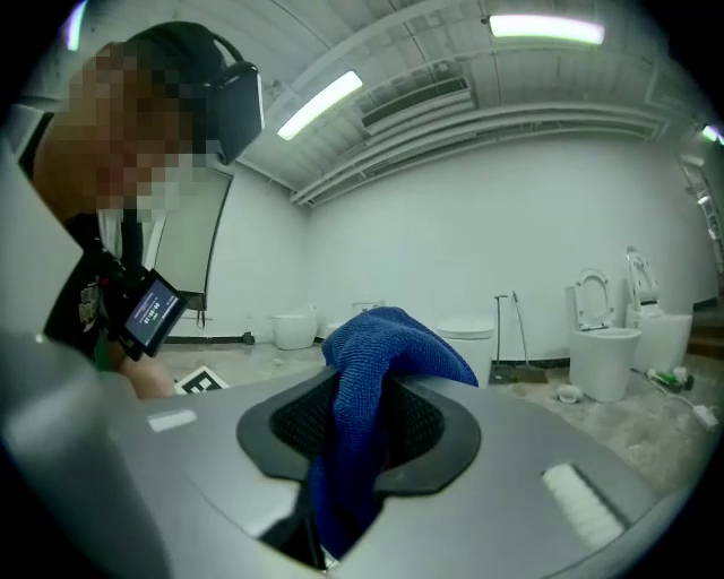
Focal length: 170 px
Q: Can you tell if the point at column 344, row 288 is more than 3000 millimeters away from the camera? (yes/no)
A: no
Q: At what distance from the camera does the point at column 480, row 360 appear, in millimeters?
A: 751 millimeters
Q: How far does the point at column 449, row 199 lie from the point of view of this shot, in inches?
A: 63.2 inches
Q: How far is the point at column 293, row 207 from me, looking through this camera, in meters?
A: 2.841 meters
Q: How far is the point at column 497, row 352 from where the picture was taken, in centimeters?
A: 123.9 centimeters
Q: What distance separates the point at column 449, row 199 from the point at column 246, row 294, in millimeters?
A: 2910 millimeters
